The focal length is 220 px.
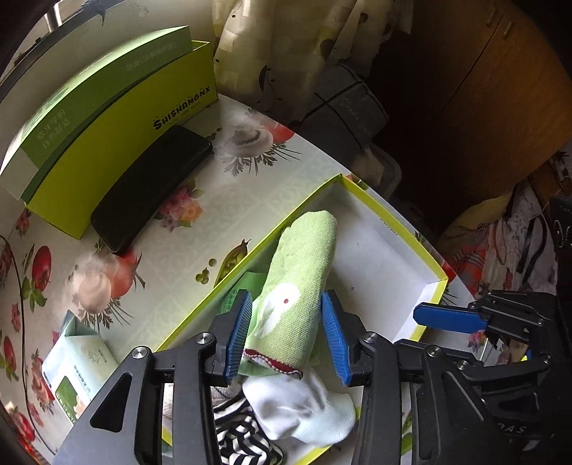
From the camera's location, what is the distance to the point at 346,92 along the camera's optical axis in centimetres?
47.5

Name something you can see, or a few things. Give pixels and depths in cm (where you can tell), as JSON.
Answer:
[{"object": "shallow yellow-edged box tray", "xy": [379, 257], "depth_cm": 20.2}, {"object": "floral tablecloth", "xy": [228, 200], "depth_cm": 21.2}, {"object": "white sock", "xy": [304, 411], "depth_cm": 12.1}, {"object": "upright lime-green box", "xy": [118, 139], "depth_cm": 16.8}, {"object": "rolled green sock", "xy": [300, 282], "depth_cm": 12.7}, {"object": "pale green wipes pack", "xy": [77, 372]}]

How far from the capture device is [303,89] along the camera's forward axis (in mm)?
301

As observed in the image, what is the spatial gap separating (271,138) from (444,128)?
74.2 cm

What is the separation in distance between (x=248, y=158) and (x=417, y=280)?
225 millimetres

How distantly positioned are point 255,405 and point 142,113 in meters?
0.295

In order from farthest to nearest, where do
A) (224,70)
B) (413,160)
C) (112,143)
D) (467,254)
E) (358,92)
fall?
(413,160), (467,254), (358,92), (224,70), (112,143)

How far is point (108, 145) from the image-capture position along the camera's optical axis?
16.0 cm

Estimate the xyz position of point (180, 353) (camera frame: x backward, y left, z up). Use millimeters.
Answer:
(-68, 39, -42)

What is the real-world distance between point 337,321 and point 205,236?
0.494 ft

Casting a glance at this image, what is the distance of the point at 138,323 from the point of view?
6.51 inches

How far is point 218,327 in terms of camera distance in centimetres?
8.8

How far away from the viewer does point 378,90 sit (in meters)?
0.566

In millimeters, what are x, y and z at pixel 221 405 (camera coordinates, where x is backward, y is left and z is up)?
(-120, 45, -118)

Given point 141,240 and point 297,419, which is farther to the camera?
point 141,240

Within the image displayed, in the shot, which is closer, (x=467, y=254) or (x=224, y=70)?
(x=224, y=70)

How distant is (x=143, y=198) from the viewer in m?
0.196

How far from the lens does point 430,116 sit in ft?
1.891
